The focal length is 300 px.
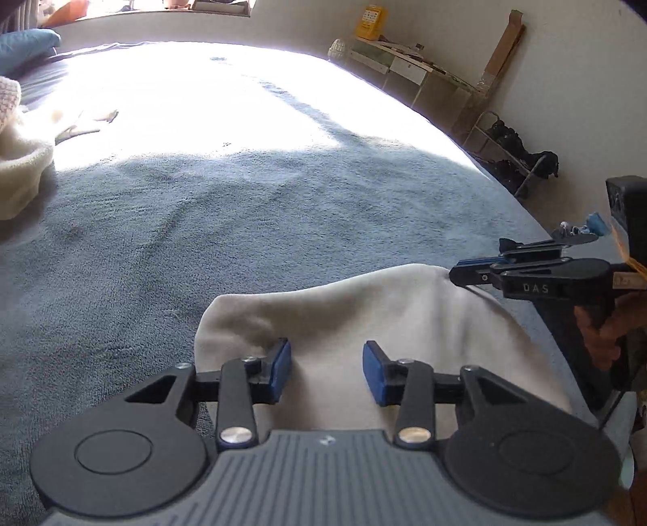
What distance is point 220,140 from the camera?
376mm

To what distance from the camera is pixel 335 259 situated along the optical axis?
0.291 meters

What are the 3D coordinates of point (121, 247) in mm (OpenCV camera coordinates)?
(-178, -20, 215)

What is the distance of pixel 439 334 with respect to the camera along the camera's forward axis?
200 millimetres

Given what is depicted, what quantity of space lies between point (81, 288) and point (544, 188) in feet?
6.504

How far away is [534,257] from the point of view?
21.2cm

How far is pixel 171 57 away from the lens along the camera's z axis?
0.641m

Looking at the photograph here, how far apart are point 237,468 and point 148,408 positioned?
3.2 cm

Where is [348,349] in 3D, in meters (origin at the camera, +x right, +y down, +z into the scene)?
(0.012, 0.046, 0.173)

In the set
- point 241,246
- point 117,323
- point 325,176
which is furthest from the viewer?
point 325,176

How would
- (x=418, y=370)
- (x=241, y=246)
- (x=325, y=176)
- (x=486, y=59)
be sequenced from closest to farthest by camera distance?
(x=418, y=370) → (x=241, y=246) → (x=325, y=176) → (x=486, y=59)

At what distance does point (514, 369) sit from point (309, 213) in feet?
0.847

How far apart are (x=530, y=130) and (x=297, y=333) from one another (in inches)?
78.58

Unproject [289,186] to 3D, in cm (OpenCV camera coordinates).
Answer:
(-4.6, -10.0, 34.9)

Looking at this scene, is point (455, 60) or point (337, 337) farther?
point (455, 60)

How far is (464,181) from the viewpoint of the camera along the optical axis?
597 millimetres

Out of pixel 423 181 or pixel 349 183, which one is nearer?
pixel 349 183

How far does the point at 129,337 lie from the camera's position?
171mm

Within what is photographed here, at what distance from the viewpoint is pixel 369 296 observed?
7.74 inches

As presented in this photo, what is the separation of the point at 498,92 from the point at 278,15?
150.5cm

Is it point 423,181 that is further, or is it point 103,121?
point 423,181

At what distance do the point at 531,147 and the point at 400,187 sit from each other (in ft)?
5.359

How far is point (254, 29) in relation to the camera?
4.358ft
